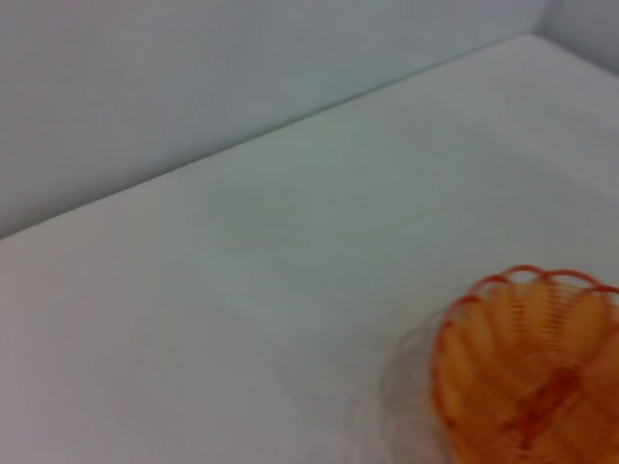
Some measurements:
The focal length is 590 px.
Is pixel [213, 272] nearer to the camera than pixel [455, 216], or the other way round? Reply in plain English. Between pixel [455, 216] and pixel [213, 272], the one closer to the camera is pixel [213, 272].
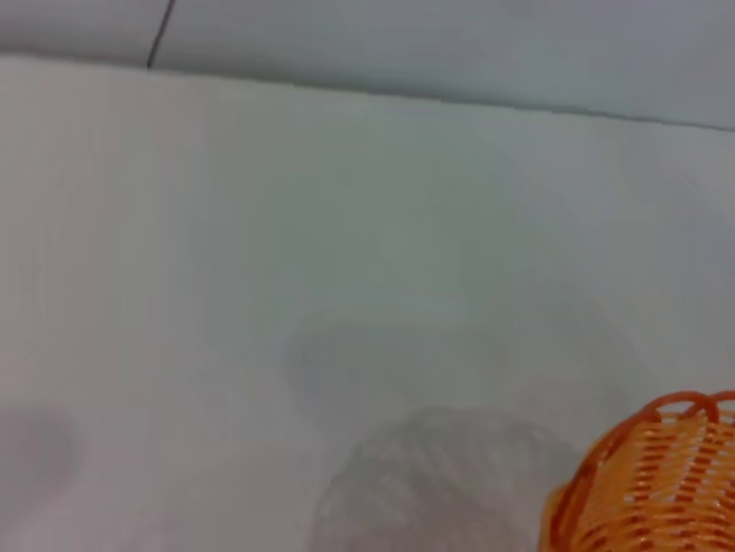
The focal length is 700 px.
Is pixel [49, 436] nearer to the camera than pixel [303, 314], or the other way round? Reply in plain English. Between pixel [303, 314] and pixel [49, 436], the one closer to the camera is pixel [49, 436].
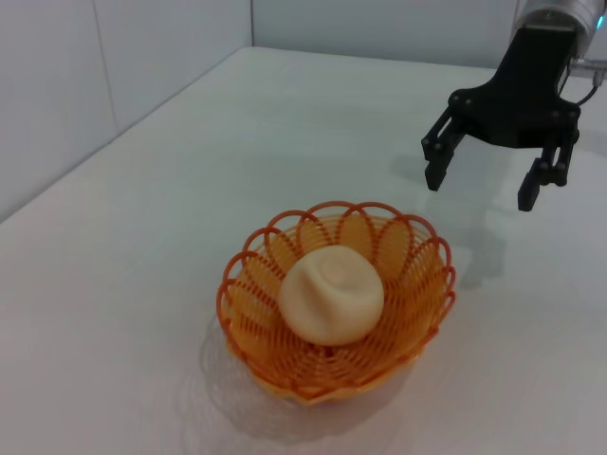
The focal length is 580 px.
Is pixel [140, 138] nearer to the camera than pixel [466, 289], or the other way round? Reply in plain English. Between pixel [466, 289] and pixel [140, 138], the one closer to the camera is pixel [466, 289].
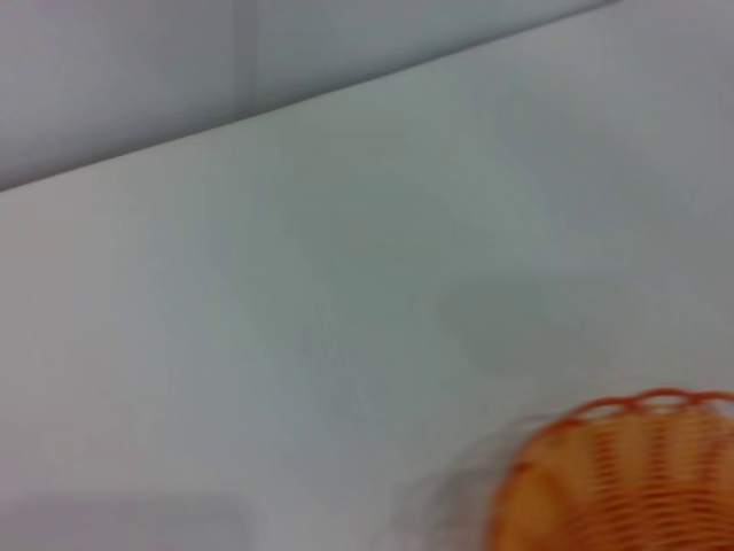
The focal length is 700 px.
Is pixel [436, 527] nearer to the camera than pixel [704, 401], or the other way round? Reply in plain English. Between pixel [704, 401] and pixel [436, 527], the one closer to the camera is pixel [436, 527].
